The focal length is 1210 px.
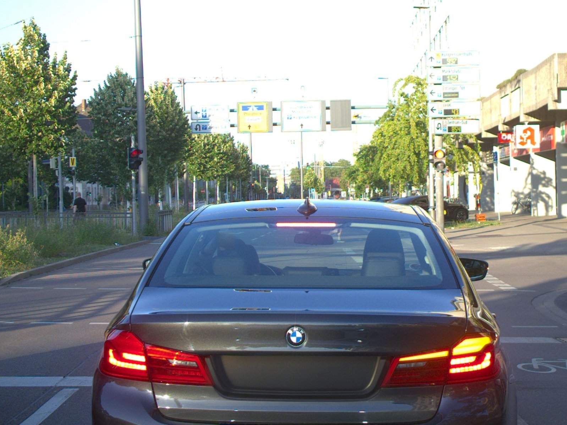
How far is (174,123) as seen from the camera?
6217 cm

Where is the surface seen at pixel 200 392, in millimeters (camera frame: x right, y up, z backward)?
(-318, -684, -4645)

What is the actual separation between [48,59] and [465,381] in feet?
102

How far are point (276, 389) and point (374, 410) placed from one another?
1.35ft

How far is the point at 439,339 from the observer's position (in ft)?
14.9

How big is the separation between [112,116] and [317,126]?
25198 millimetres

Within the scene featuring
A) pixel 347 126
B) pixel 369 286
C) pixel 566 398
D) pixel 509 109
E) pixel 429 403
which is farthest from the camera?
pixel 347 126

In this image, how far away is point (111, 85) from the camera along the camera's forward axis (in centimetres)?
5192

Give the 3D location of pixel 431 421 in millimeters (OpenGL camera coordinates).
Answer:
(557, -781, -4558)

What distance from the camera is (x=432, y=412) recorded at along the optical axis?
14.7 ft

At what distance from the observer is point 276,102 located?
246 ft

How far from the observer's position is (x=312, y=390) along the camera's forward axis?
462 centimetres

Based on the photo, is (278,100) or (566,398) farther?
(278,100)

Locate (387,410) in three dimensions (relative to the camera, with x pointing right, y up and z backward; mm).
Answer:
(398, -752, -4633)

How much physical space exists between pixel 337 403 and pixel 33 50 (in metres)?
31.2

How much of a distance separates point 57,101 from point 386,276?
3033cm

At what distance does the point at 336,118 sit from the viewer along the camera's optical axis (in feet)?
246

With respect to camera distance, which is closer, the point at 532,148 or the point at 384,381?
the point at 384,381

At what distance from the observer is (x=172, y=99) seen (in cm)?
6231

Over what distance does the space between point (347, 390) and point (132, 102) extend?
156 ft

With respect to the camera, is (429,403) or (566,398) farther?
(566,398)

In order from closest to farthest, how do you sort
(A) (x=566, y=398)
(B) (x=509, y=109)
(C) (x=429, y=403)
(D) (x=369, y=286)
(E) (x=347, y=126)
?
(C) (x=429, y=403), (D) (x=369, y=286), (A) (x=566, y=398), (B) (x=509, y=109), (E) (x=347, y=126)

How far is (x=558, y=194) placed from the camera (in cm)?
6224
